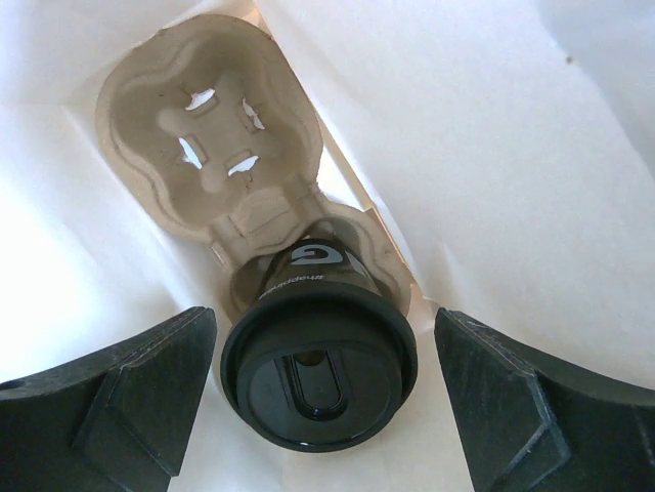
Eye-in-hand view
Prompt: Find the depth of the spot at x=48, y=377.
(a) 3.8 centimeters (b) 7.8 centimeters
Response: (b)

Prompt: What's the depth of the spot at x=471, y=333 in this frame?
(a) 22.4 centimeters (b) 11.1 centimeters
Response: (b)

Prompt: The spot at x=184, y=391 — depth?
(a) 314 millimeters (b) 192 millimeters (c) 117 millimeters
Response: (c)

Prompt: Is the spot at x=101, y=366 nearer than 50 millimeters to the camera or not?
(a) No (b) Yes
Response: (a)

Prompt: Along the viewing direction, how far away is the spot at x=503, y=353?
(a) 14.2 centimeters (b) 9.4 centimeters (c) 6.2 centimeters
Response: (b)

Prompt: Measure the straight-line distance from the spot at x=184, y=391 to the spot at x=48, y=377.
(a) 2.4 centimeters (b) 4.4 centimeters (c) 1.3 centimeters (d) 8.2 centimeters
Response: (b)

